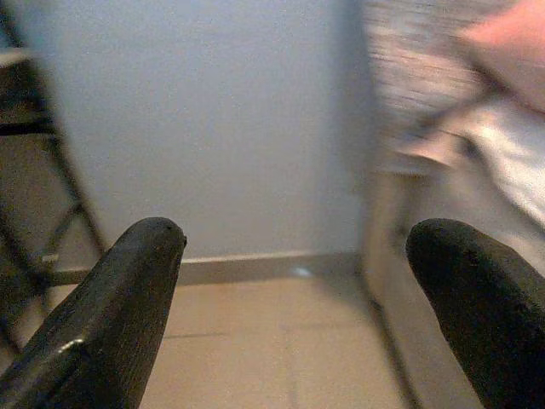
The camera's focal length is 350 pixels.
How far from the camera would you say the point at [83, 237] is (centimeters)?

Roughly 92.5 cm from the viewpoint.

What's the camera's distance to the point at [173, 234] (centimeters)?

Looks like 9.5 cm.

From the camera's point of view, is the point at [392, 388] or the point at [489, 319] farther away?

The point at [392, 388] is deeper.

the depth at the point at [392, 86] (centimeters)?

55.5 cm, roughly.

